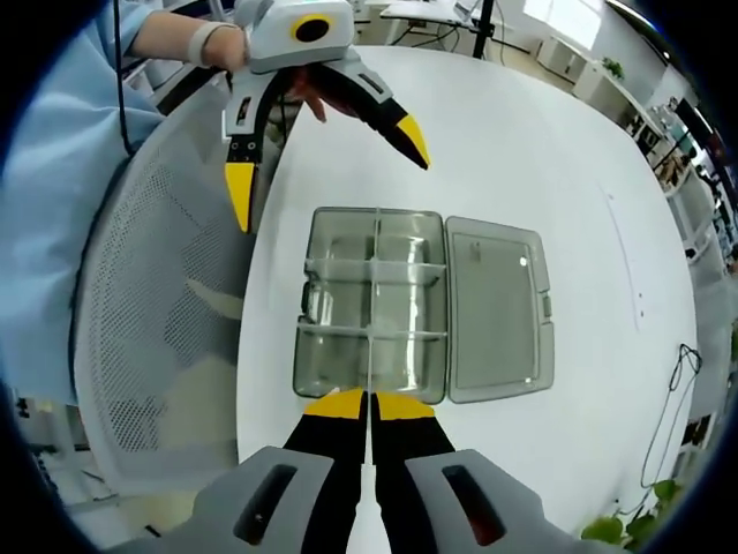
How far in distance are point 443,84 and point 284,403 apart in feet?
1.91

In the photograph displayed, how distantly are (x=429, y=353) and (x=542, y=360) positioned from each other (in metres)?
0.12

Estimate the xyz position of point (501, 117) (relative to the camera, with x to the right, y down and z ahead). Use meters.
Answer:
(0.241, -0.303, 0.324)

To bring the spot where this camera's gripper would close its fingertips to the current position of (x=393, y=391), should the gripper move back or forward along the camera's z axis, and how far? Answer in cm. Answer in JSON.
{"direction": "forward", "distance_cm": 8.1}

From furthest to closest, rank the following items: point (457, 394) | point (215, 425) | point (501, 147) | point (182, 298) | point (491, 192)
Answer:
point (501, 147)
point (491, 192)
point (182, 298)
point (215, 425)
point (457, 394)

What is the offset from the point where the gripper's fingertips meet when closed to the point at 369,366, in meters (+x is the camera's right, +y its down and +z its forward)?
(-0.004, 0.014, 0.085)

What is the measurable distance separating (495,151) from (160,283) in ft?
1.54

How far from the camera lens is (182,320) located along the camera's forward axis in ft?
0.72

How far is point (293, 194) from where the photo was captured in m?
0.27

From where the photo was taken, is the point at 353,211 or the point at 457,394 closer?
the point at 457,394

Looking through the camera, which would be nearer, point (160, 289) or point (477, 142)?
point (160, 289)

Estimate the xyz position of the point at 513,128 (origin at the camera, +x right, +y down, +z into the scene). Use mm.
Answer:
(256, -273, 314)

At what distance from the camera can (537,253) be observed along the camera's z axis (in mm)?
212

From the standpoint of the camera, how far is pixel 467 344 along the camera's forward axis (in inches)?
7.51

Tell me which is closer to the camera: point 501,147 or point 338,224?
point 338,224

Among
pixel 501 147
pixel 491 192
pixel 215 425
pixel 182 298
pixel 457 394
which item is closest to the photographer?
pixel 457 394

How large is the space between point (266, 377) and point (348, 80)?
0.28 meters

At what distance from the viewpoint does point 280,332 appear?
0.23 m

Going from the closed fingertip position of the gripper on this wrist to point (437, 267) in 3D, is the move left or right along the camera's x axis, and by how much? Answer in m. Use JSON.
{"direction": "right", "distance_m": 0.049}

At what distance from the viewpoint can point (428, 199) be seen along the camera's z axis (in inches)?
10.47

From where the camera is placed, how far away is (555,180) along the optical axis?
0.917ft

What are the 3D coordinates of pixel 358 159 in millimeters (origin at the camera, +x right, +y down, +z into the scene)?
(-15, -158, 287)

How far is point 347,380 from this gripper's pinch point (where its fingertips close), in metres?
0.09

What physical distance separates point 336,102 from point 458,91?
0.34m

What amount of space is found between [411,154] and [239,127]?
13.7 cm

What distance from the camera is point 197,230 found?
23.6cm

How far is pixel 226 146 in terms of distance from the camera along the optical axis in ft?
0.77
